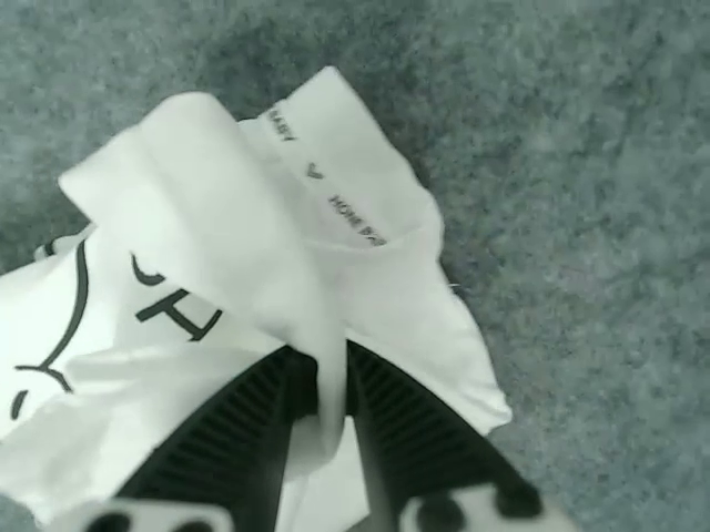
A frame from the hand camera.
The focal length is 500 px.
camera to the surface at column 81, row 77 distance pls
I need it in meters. 0.176 meters.
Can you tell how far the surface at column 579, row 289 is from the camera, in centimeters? 17.9 centimeters.
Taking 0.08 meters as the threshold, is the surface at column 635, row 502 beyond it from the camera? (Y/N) Y.
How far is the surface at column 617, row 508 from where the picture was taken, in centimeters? 18.7 centimeters.
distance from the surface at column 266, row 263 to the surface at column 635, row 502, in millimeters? 164 millimeters.
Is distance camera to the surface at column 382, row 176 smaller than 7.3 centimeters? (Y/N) N.
